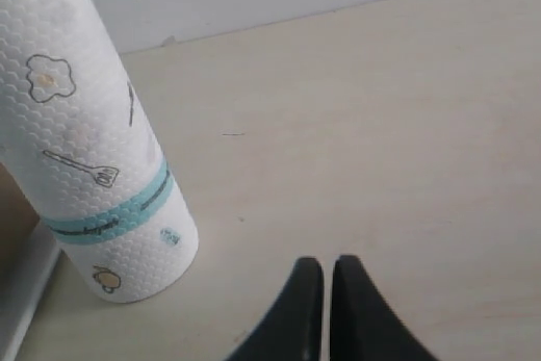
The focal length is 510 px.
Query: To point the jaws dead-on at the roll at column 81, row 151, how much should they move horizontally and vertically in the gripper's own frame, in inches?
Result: Left by 5.1 inches, then down by 0.8 inches.
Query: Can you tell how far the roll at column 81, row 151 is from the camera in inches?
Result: Around 10.8 inches.
